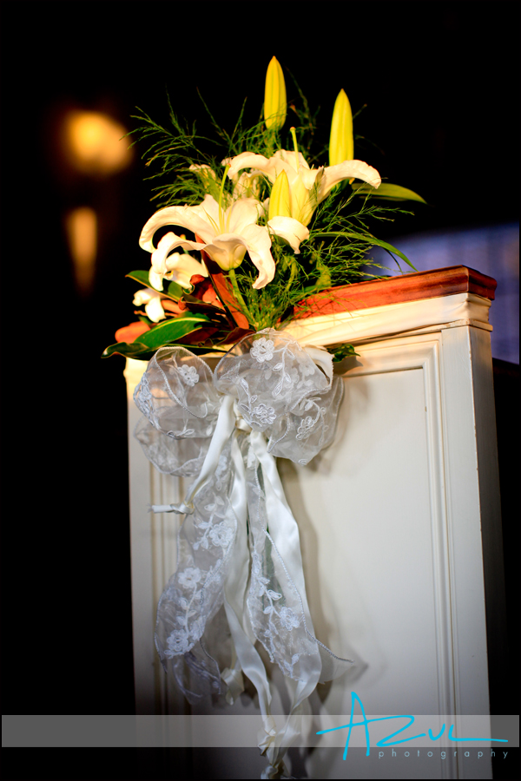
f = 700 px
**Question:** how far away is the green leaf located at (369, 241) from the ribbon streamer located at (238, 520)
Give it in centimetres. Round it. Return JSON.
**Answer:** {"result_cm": 41}

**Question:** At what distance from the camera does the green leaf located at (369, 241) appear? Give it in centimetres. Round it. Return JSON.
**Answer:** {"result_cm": 90}

